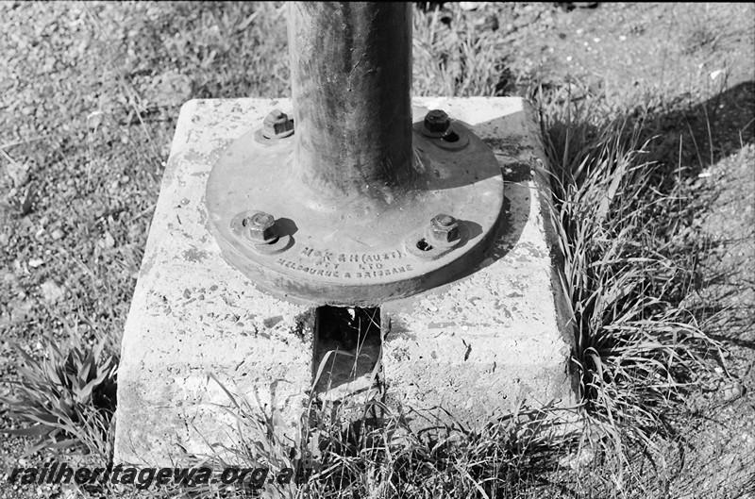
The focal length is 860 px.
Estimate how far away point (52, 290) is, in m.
2.836
